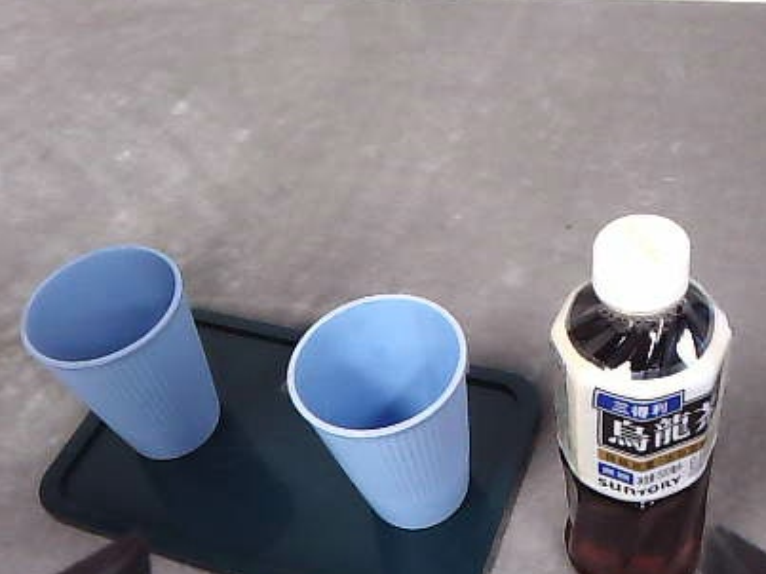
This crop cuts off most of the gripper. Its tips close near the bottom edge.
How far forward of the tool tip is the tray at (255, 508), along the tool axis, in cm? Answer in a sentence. The approach depth from the fingertips to the tray is about 30.3 centimetres.
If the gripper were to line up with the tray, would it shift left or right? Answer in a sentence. To grasp the tray, the jaws have to slide left.
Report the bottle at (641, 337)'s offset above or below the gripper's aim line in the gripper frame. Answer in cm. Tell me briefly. The gripper should go 2.6 centimetres down.
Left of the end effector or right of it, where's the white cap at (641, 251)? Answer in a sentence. For alignment with the white cap at (641, 251), the direction of travel is right.
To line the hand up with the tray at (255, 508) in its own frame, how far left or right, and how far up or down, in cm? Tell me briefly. It's 9.3 centimetres left and 17.7 centimetres down.
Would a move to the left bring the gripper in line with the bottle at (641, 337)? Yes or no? No
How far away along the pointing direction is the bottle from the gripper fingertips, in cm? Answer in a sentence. Moving straight along its axis, the tool tip reaches the level of the bottle after 16.2 centimetres.
